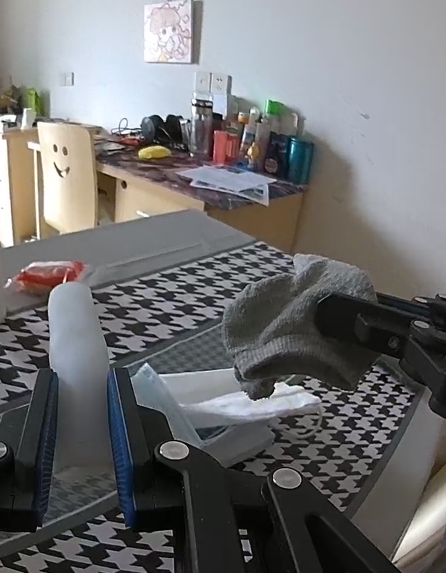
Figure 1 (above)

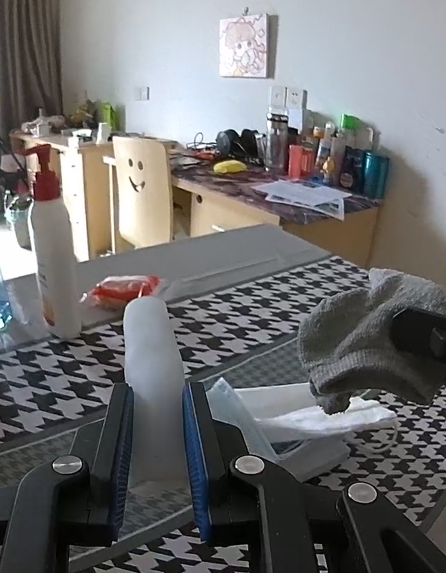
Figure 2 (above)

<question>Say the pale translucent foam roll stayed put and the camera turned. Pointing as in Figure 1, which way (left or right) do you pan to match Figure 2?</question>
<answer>left</answer>
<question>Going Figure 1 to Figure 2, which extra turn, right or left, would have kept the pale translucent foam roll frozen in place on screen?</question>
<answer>right</answer>
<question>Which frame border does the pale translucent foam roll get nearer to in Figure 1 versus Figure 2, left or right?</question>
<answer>left</answer>
